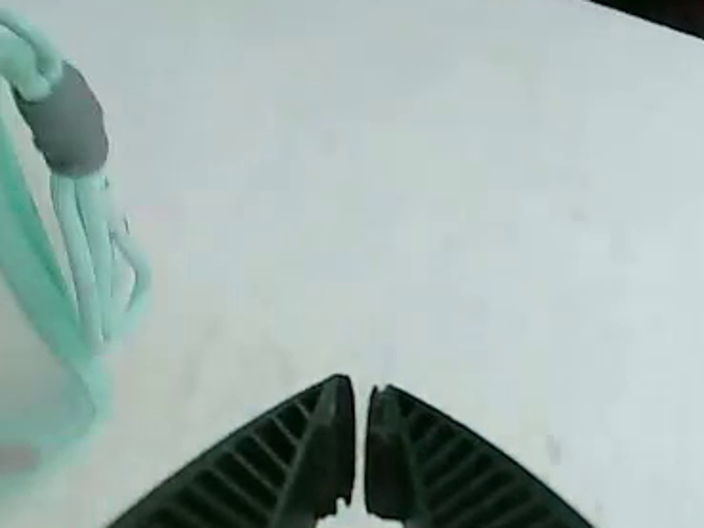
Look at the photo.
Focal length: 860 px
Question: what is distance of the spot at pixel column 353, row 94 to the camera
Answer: Depth: 398 millimetres.

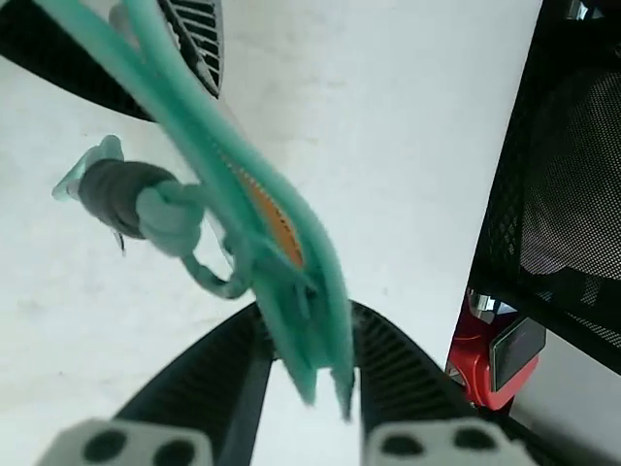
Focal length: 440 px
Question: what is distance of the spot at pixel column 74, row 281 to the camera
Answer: Depth: 267 millimetres.

